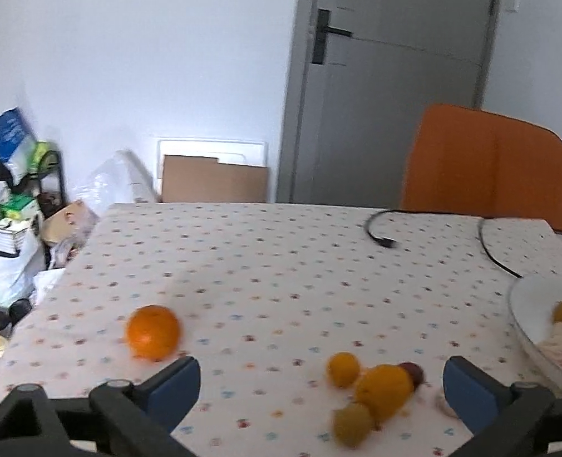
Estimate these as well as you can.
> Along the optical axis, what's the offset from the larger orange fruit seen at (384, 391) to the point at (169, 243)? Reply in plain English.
The gap is 22.0 cm.
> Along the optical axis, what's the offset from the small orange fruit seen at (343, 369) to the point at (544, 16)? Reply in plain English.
The gap is 91.4 cm.
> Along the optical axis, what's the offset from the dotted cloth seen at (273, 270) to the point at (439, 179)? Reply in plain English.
The gap is 31.9 cm.
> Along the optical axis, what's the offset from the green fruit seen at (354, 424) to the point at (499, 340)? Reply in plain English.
The gap is 10.3 cm.
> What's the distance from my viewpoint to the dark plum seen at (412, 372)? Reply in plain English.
The dark plum seen at (412, 372) sits about 27.5 cm away.
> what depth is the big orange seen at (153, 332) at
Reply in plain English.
Looks like 28.5 cm.
